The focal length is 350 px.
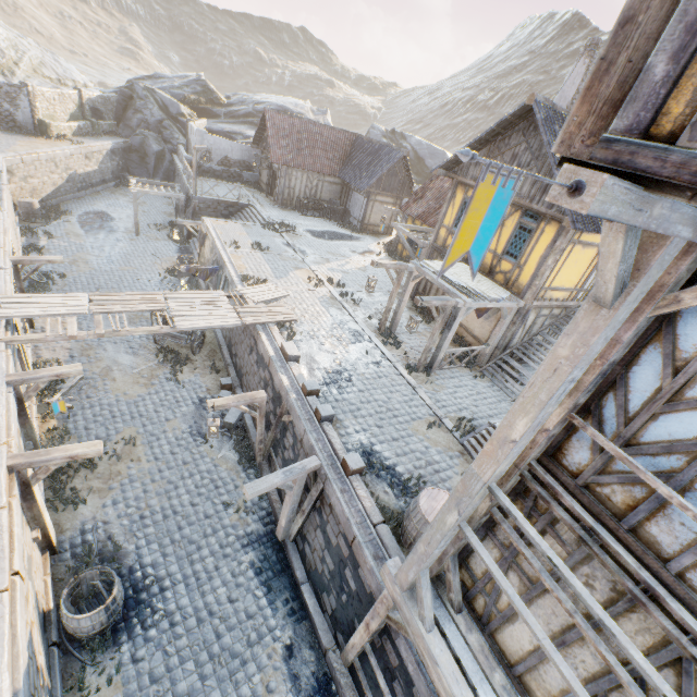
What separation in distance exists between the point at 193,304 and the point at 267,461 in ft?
19.4

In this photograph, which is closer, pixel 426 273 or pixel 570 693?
pixel 570 693

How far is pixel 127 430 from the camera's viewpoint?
11453 mm

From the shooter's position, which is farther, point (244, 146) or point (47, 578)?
point (244, 146)

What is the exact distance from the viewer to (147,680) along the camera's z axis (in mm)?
6902

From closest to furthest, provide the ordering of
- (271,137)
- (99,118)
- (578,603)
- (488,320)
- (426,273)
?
(578,603) < (426,273) < (488,320) < (271,137) < (99,118)

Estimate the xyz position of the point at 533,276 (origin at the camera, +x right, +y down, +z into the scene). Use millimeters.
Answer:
(6580, -2581, 12422)

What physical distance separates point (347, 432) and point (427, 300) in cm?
457

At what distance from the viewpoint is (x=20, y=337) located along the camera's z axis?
8.96 m

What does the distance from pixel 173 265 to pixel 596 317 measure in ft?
76.5

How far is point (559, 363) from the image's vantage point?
3141mm

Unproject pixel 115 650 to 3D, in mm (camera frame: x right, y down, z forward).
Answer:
(-4730, 6148, 7090)

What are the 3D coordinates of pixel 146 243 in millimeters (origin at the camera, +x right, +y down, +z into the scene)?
(-13532, -7040, 23344)

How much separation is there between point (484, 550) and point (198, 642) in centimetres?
711

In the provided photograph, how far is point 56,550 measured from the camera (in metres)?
8.19

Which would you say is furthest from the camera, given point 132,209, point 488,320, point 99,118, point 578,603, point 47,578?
point 99,118

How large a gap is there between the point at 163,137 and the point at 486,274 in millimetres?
34179

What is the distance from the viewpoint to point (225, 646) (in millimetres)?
7590

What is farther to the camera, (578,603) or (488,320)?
(488,320)

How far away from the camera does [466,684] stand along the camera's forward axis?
4.69 meters

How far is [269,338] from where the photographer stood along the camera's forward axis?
39.3 feet

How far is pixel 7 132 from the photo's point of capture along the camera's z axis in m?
24.8

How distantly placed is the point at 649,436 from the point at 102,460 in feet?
41.7
